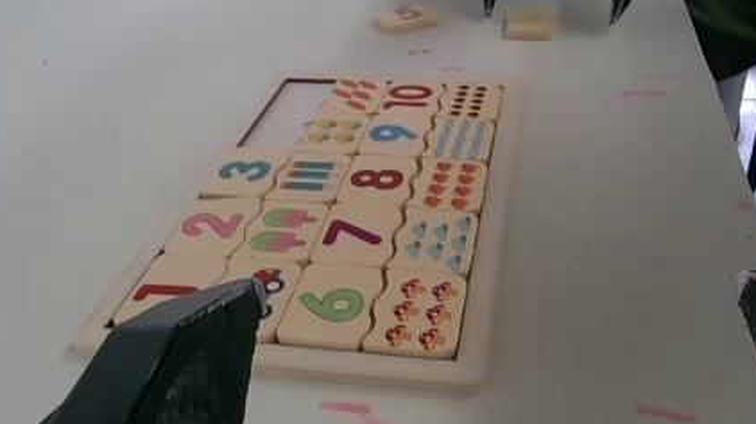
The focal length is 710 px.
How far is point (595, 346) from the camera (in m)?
0.21
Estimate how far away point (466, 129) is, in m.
0.32
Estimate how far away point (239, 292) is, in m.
0.10
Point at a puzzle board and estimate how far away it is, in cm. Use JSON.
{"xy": [359, 195], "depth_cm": 27.7}
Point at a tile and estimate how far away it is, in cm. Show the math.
Location: (332, 306)
Opposite edges: (291, 302), (371, 310)
Size in pixels = √((371 − 291)² + (310 − 302)²) = 80 px
Actual size ≈ 2.6 cm
Depth = focal length × actual size ÷ size in pixels = 710 × 2.6 ÷ 80 = 23.1 cm
